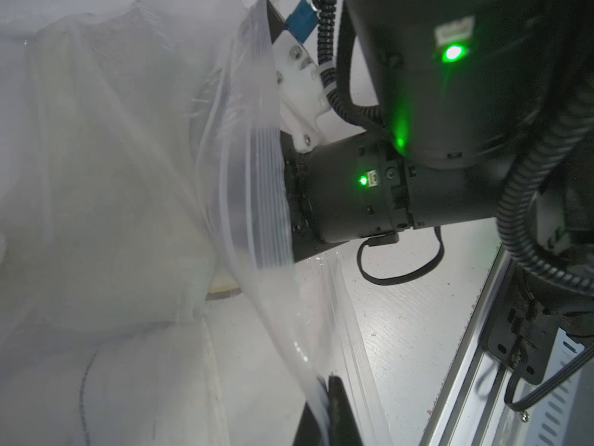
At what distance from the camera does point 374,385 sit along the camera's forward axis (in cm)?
22.4

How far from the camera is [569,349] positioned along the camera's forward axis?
0.252m

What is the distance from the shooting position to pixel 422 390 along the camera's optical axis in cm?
23.0

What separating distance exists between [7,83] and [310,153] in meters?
0.269

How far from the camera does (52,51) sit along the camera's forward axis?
23.1cm

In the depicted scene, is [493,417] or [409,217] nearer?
[409,217]

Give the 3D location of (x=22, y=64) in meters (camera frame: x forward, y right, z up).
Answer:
(0.226, -0.232, 0.126)

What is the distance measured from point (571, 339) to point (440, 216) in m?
0.263

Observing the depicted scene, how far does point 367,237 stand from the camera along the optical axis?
0.154m

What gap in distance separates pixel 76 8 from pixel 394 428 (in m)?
0.459

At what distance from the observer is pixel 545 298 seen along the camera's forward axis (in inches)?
9.20

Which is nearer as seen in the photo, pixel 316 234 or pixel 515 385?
pixel 316 234

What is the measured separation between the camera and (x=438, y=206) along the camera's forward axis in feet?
0.378

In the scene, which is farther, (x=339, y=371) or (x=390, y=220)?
(x=339, y=371)

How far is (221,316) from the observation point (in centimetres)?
21.6

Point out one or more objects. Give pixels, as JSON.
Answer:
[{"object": "vacuum bag", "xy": [262, 172]}]

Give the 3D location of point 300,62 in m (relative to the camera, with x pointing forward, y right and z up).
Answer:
(0.144, 0.002, 0.083)

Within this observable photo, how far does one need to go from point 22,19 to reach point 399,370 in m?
0.450
